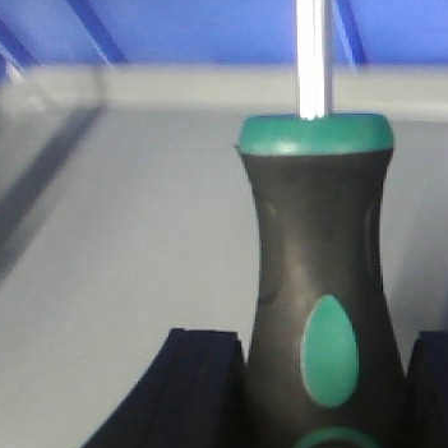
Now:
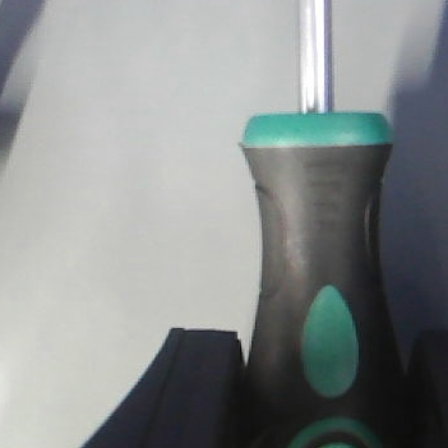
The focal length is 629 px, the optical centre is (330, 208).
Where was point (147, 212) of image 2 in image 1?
hidden
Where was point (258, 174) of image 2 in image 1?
moved
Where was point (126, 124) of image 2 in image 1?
[149, 326]
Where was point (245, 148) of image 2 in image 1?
moved
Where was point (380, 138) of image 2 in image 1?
moved
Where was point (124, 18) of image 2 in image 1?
[158, 247]
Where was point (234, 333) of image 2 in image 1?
on the gripper
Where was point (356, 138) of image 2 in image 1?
moved
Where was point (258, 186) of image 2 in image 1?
moved
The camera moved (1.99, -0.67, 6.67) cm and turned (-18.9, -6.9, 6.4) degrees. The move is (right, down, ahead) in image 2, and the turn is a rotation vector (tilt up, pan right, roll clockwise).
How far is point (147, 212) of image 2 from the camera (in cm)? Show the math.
In image 1: hidden, so can't triangulate
Depth by eye ≈ 16.8 cm
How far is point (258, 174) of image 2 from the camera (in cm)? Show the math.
In image 1: it moved, so can't triangulate
Depth by eye ≈ 9.9 cm
